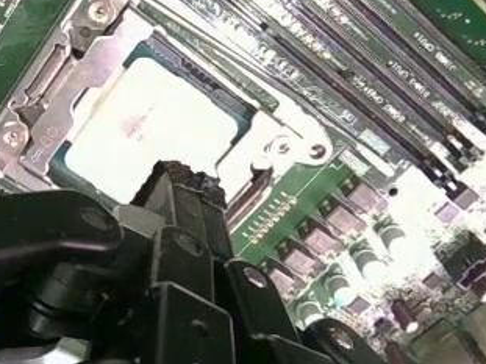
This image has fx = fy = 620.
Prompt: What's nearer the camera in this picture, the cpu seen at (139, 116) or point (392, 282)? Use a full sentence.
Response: Weighing the cpu seen at (139, 116) against point (392, 282) for camera distance, the nearer is the cpu seen at (139, 116).

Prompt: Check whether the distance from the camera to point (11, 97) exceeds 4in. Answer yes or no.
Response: Yes.

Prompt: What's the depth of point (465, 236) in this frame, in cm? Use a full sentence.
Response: From where the picture was taken, point (465, 236) is about 23.4cm away.

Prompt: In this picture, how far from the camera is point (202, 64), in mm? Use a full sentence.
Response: From where the picture was taken, point (202, 64) is about 185mm away.

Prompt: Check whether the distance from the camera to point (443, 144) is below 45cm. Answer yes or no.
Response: Yes.

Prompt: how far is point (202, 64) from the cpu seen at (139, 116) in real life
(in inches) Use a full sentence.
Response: In the real scene, the cpu seen at (139, 116) and point (202, 64) are separated by 0.9in, point to point.

